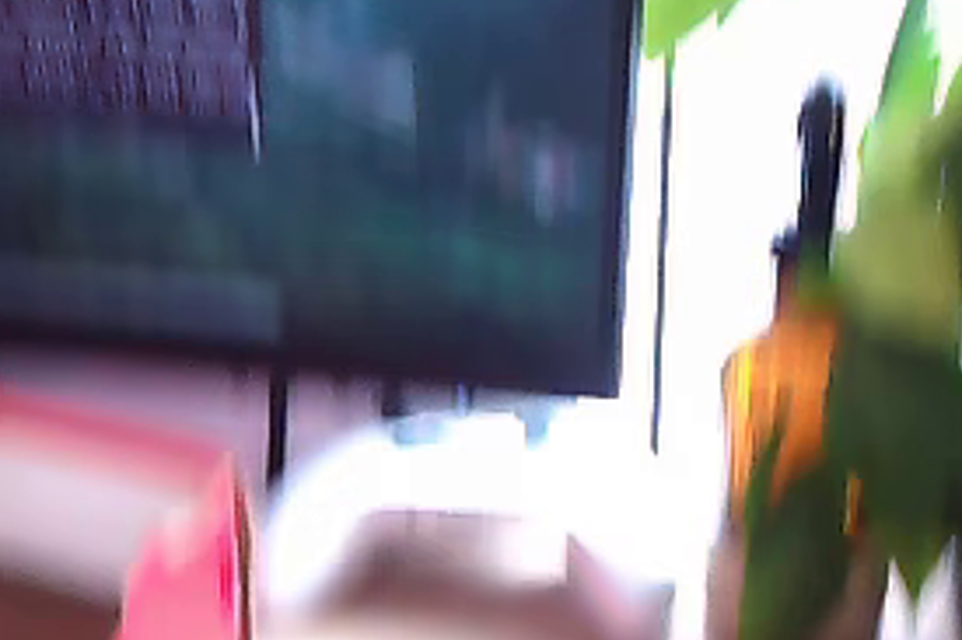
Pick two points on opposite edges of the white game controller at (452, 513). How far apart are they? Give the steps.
Actual size ≈ 14.5 cm
Endpoints: (282, 490), (681, 544)
Size in pixels = √((681 − 282)² + (544 − 490)²) = 403 px
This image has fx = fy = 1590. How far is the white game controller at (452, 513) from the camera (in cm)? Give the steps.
Distance from the camera = focal length × actual size ÷ size in pixels = 1590 × 14.5 ÷ 403 = 57.2 cm
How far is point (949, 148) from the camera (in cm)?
40.3
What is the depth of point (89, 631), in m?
0.420
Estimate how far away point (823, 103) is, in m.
0.494
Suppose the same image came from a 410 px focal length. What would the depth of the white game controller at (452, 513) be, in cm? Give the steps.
Distance from the camera = focal length × actual size ÷ size in pixels = 410 × 14.5 ÷ 403 = 14.8 cm
